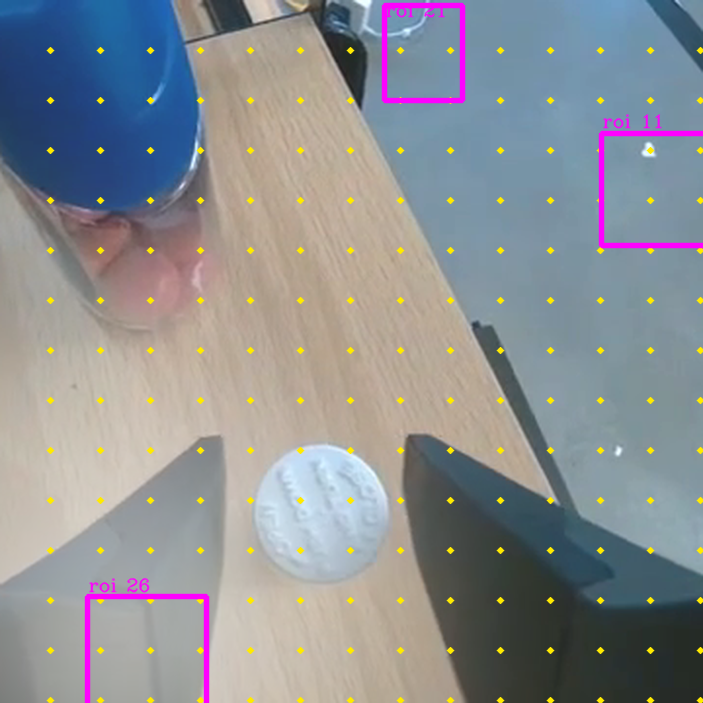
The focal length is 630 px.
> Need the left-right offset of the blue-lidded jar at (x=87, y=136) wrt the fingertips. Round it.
4 cm left
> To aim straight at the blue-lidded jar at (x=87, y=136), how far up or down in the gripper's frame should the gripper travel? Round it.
5 cm up
